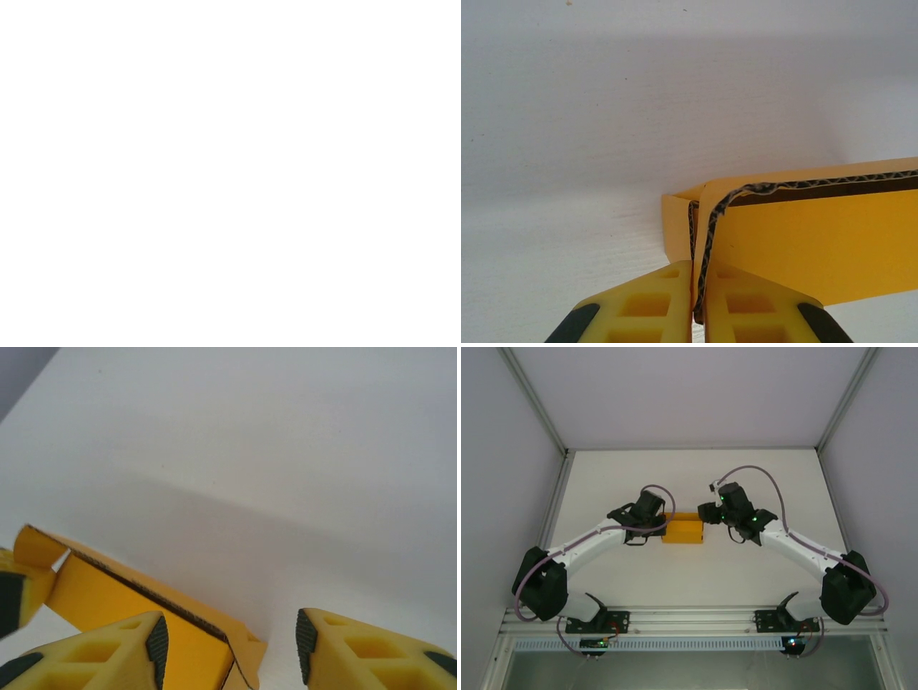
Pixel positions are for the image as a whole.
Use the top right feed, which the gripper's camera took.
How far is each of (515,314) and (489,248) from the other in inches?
1.66

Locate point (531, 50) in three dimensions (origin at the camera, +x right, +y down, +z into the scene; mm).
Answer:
(-99, -77, 177)

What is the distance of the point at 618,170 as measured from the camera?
0.183m

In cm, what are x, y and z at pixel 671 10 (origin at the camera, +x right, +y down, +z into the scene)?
(-1.1, -11.3, 19.6)

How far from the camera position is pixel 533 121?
6.87 inches

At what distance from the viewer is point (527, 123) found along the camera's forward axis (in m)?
0.174

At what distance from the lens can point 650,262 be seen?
184mm

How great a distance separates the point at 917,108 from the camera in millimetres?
234

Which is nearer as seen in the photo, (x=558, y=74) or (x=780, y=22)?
(x=558, y=74)

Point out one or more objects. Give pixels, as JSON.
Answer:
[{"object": "box", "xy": [804, 243]}]

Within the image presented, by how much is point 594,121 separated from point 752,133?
0.110 metres

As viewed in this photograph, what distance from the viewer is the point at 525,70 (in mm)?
175

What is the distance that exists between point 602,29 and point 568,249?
0.477 ft

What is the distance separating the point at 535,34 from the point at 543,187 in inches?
3.88

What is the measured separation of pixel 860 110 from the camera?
22.3 cm

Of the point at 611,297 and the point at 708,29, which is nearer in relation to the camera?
the point at 611,297

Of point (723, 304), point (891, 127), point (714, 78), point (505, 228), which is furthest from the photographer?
point (891, 127)

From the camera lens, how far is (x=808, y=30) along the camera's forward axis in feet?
0.713
